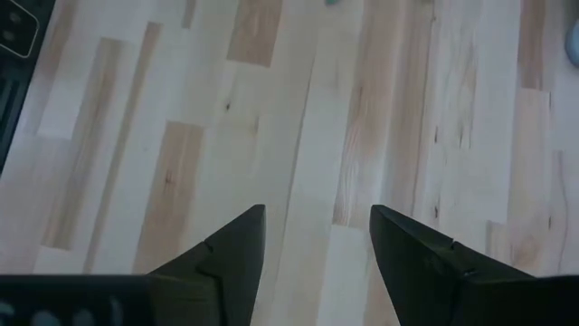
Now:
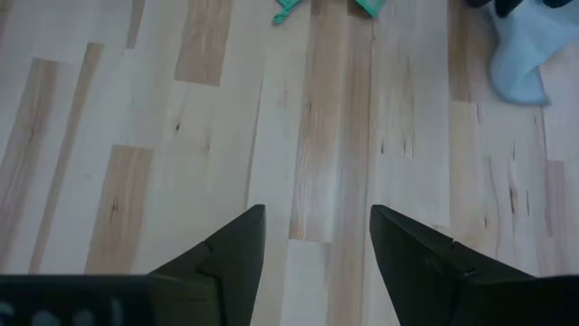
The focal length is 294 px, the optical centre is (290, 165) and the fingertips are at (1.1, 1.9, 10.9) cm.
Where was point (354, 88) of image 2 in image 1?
[409, 72]
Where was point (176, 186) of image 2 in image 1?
[225, 164]
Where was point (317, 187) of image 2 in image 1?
[364, 173]
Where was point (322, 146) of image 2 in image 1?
[372, 131]
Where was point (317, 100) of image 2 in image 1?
[369, 84]
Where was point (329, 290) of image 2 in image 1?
[371, 279]
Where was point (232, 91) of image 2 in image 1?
[281, 73]
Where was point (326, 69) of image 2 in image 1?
[380, 51]
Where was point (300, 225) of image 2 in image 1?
[345, 211]
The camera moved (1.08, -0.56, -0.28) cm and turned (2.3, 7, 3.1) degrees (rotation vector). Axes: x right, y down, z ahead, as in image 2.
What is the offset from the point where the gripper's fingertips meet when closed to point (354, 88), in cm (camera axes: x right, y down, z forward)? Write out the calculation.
Match in image 1: (409, 72)
Lens distortion: small
Corrected for the turn = (409, 72) rotated by (-2.3, -7, -3.1) degrees = (363, 83)
Parallax in x = 363 - 354 = 9 px, too small to triangulate
Estimated depth: about 32.9 cm
Right of the camera = (x - centre x) * depth / focal length = (354 - 290) * 32.9 / 294 = 7.2 cm
Down from the camera = (y - centre y) * depth / focal length = (88 - 165) * 32.9 / 294 = -8.6 cm
Offset = (right, down, depth) - fingertips = (7.2, -8.6, 32.9) - (1.1, 1.9, 10.9) = (6.1, -10.5, 22.0) cm
Between the fingers? no
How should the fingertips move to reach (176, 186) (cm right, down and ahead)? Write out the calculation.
Match in image 1: (225, 164)
Lens distortion: small
Corrected for the turn = (225, 164) rotated by (-2.3, -7, -3.1) degrees = (186, 181)
Parallax in x = 186 - 176 = 10 px
Pixels from centre = 186 - 290 = -104 px
Depth = (focal length * move right - pixels from centre * move ahead) / parallax = (294 * 1.08 - (-104) * (-0.28)) / 10 = (317.52 - 29.12) / 10 = 288.4 / 10 = 28.8 cm
Right of the camera = (x - centre x) * depth / focal length = (176 - 290) * 28.8 / 294 = -11.2 cm
Down from the camera = (y - centre y) * depth / focal length = (186 - 165) * 28.8 / 294 = 2.1 cm
Offset = (right, down, depth) - fingertips = (-11.2, 2.1, 28.8) - (1.1, 1.9, 10.9) = (-12.3, 0.2, 17.9) cm
Between the fingers? no
